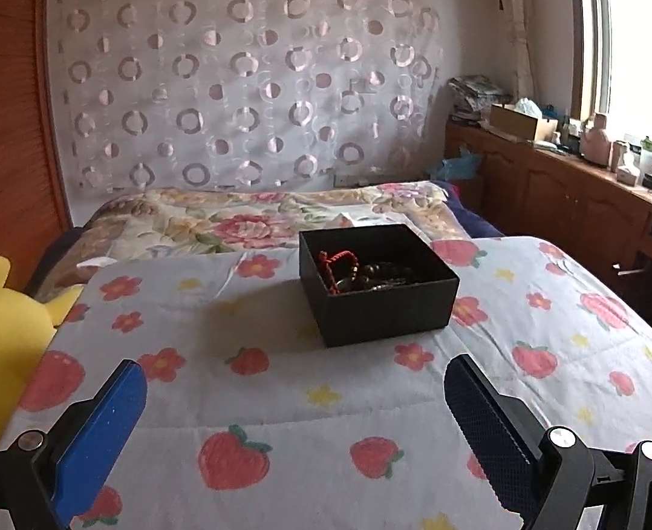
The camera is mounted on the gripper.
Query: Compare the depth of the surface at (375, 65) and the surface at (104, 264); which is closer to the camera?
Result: the surface at (104, 264)
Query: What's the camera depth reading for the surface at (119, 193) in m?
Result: 1.98 m
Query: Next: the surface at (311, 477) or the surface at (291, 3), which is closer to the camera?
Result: the surface at (311, 477)
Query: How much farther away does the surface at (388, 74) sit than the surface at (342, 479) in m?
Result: 1.79 m
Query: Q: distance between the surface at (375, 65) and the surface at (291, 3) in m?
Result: 0.61 m
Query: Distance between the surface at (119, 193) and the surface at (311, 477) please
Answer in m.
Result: 2.23 m
